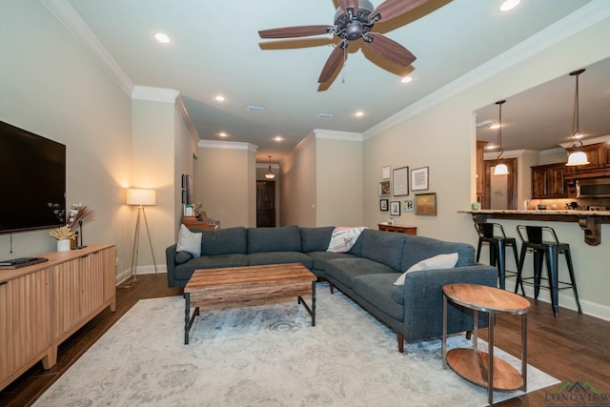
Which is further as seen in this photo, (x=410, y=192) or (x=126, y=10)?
(x=410, y=192)

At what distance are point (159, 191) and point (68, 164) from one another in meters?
1.67

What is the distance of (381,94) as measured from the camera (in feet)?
14.3

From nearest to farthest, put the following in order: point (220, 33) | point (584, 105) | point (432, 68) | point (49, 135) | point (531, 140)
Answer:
1. point (49, 135)
2. point (220, 33)
3. point (432, 68)
4. point (584, 105)
5. point (531, 140)

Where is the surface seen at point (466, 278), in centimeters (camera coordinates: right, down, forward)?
(129, 60, 197)

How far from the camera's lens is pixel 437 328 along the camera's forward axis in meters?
1.94

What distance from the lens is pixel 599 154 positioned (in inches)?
226

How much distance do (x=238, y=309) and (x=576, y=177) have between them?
8440 mm

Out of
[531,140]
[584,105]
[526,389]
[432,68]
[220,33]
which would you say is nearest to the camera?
[526,389]

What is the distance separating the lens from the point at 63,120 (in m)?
2.58

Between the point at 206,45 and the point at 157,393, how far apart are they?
3.46 meters

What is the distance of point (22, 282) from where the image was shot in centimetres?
154

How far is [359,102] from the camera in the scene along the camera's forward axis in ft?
15.3

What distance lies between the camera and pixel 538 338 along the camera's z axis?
7.18 feet

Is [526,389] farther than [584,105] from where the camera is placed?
No

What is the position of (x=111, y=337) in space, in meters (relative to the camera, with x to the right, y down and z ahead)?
(-1.73, 1.20, 2.21)

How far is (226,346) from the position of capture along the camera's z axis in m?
2.07

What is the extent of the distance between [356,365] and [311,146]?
5.71m

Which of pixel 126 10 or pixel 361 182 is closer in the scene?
pixel 126 10

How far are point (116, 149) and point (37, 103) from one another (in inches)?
60.6

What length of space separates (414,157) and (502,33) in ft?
7.52

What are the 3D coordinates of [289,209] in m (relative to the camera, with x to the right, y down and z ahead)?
(-0.58, 0.21, 9.11)

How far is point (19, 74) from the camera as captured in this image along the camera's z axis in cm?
204
